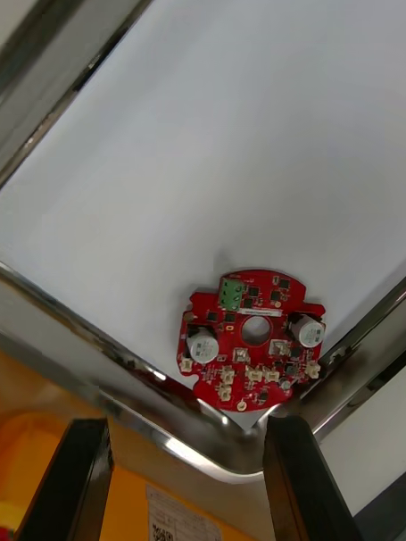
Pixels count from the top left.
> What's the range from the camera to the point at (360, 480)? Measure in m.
0.292 meters.
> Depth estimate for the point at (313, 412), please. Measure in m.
0.225 meters.
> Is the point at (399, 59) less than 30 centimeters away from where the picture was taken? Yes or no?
Yes.
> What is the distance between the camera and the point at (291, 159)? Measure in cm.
18.9 centimeters.
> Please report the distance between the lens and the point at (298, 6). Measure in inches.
6.5 inches.
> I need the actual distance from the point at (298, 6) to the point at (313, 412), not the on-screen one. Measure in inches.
8.9 inches.
